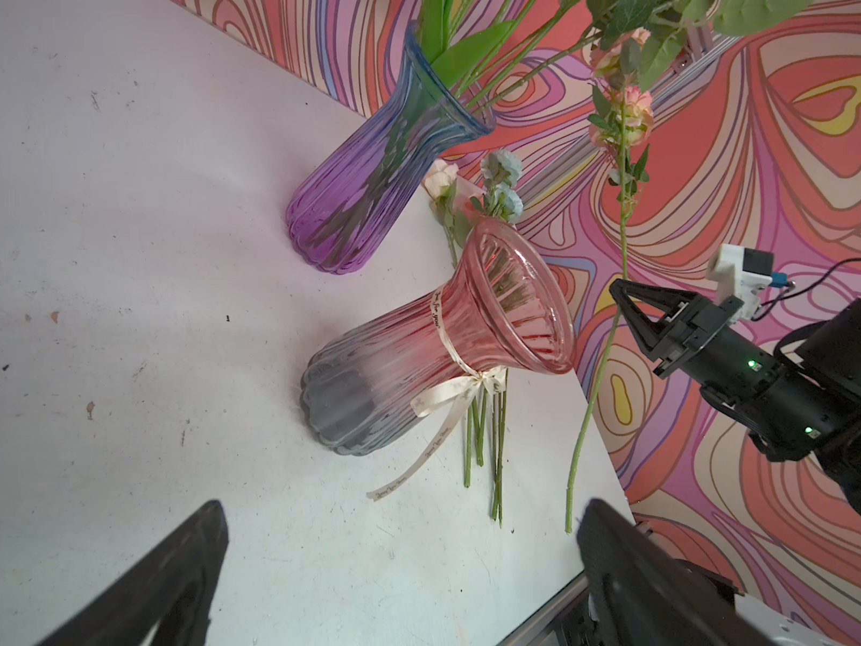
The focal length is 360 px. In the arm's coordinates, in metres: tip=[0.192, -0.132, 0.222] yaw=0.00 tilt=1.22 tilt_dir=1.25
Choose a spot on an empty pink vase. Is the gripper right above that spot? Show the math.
Empty pink vase: at (436, 349)
Going straight down, the gripper lands at: (173, 571)
Gap right in the image ≈ 0.075 m
Gap up in the image ≈ 0.105 m
Image right, in the arm's axes = (cos(yaw), sin(yaw)) = (cos(0.00), sin(0.00)) = (1.000, 0.000)
Image up, in the arm's axes = (-sin(yaw), cos(yaw)) = (0.000, 1.000)
Move = gap right × image right + gap up × image up = 0.075 × (1.000, 0.000) + 0.105 × (0.000, 1.000) = (0.075, 0.105) m
New position = tip + move = (0.192, -0.132) + (0.075, 0.105) = (0.267, -0.027) m
Distance to move = √(0.075² + 0.105²) = 0.129 m
Lined up (within 0.02 m)? 0.129 ≥ 0.02, so no
